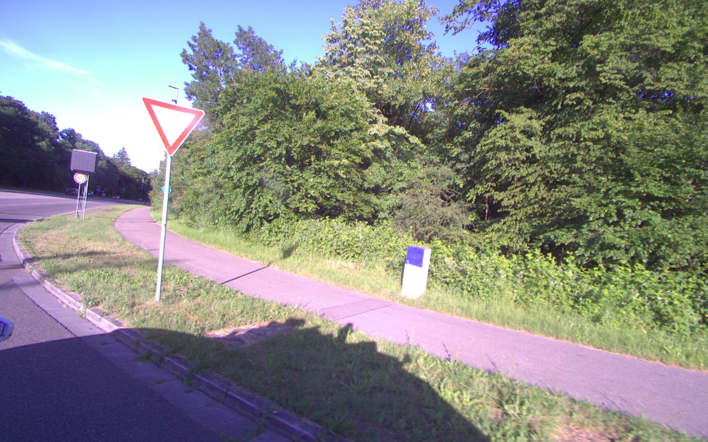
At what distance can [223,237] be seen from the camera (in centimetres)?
1606

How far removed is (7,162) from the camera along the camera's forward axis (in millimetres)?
70517

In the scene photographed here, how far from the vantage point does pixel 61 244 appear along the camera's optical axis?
1006 cm

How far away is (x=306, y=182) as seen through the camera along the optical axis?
14789mm

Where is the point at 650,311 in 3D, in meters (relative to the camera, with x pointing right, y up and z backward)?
(5.45, -1.44, -6.73)

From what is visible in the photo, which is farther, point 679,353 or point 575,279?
point 575,279

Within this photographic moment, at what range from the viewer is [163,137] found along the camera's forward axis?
5188 millimetres

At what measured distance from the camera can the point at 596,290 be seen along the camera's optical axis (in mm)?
7454

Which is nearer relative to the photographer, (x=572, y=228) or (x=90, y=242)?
(x=572, y=228)

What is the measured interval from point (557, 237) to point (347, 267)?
5.92 metres

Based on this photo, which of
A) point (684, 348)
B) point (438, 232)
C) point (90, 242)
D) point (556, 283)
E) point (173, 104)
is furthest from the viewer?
point (438, 232)

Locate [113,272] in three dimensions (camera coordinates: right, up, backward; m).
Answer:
(-4.70, -0.77, -7.06)

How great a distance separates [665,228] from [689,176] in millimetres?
1432

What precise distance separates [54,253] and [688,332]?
1316cm

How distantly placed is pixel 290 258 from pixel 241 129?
6.26 m

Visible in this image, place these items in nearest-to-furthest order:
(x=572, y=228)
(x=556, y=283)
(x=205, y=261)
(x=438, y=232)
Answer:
1. (x=556, y=283)
2. (x=572, y=228)
3. (x=205, y=261)
4. (x=438, y=232)

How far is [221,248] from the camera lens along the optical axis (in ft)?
42.9

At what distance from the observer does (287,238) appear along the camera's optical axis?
13365 millimetres

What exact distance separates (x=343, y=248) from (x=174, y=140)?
664cm

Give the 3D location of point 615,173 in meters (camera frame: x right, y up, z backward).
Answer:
(7.41, 1.57, -10.35)

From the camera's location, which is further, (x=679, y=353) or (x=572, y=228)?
(x=572, y=228)

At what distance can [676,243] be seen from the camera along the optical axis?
26.4 ft

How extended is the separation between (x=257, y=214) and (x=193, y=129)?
9.30 meters
